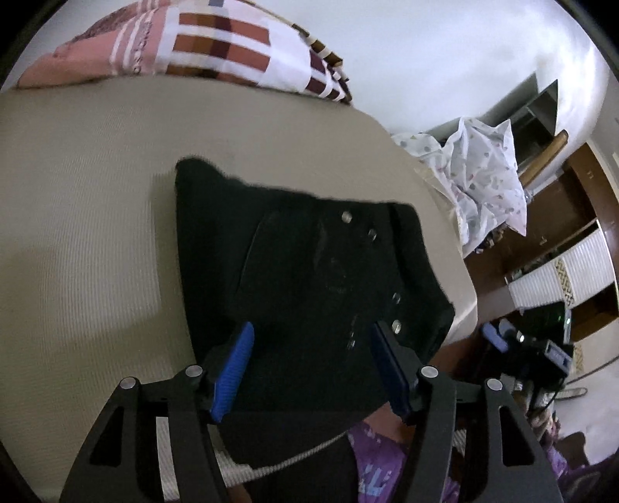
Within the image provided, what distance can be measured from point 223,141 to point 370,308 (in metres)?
0.247

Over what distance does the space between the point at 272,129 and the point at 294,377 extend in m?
0.312

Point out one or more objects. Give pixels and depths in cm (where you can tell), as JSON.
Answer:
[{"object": "brown-and-white checked pillow", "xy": [217, 47]}, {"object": "beige bed", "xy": [97, 213]}, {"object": "black pants", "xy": [310, 271], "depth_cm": 19.9}, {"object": "white spotted cloth", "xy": [484, 174], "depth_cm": 78.3}]

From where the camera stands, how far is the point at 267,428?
0.427ft

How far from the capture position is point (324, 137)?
1.212 ft

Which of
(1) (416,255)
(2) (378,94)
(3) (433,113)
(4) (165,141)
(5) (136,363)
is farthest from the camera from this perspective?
(3) (433,113)

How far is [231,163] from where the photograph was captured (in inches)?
9.26

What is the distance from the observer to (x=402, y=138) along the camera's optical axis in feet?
2.652

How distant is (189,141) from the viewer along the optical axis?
21.6 centimetres

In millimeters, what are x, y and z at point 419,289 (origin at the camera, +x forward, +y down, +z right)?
(255, 31, 127)

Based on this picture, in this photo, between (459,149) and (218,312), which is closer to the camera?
(218,312)

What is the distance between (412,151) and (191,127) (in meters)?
0.831

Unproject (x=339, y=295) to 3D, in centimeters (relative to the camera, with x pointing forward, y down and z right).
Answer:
(20.5, 2.9, 2.6)

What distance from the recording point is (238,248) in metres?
0.169

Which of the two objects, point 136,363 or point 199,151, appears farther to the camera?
point 199,151

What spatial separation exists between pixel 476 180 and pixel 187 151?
1.058 meters

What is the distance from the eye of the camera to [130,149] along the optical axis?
0.171 m

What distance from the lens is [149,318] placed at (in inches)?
5.32
